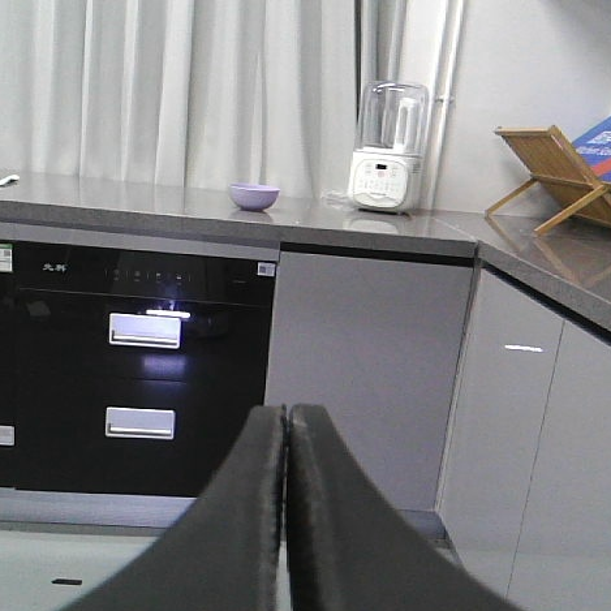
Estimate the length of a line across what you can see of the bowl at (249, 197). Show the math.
Actual span ~ 11.8 cm
Edges: (230, 195), (276, 200)
Span in the image = sqrt((276 - 230)**2 + (200 - 195)**2) = 46 px
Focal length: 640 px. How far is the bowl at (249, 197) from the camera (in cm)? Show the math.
Depth = focal length * actual span / span in the image = 640 * 11.8 / 46 = 164.2 cm
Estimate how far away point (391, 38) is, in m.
1.938
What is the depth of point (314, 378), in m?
1.585
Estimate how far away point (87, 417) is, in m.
1.578
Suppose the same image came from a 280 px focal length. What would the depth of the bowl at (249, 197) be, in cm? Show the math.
Depth = focal length * actual span / span in the image = 280 * 11.8 / 46 = 71.8 cm
